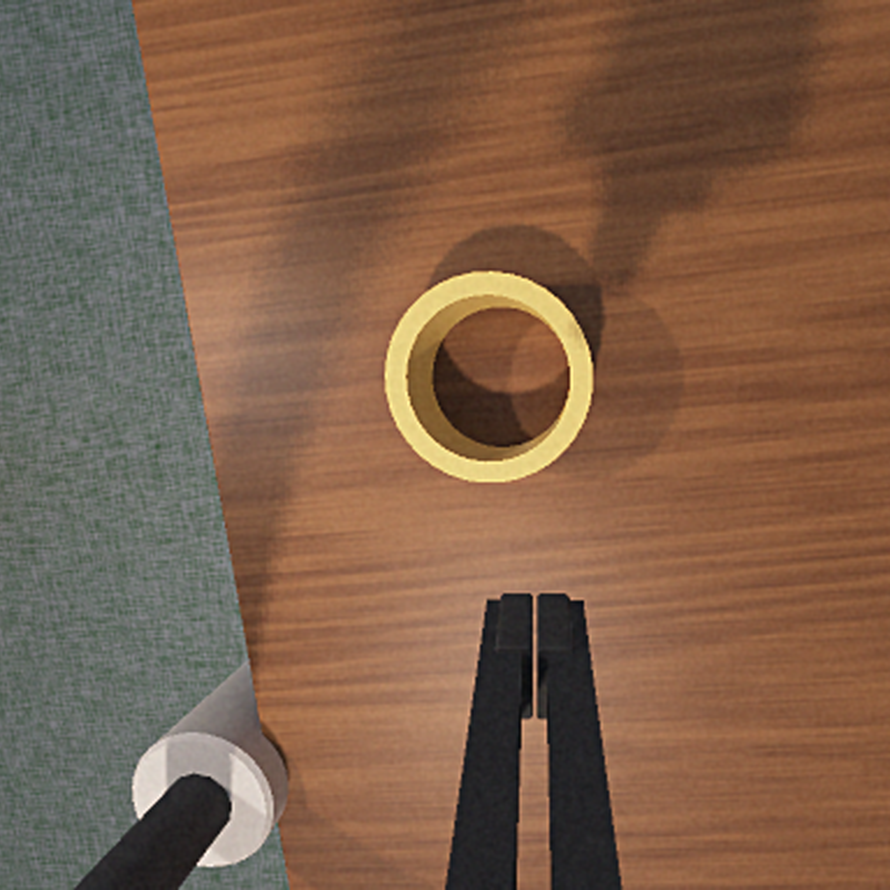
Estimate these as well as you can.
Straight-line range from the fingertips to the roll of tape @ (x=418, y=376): 17.1 cm.
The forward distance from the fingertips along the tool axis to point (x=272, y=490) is 17.8 cm.
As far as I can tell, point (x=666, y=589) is 30.4 cm from the camera.
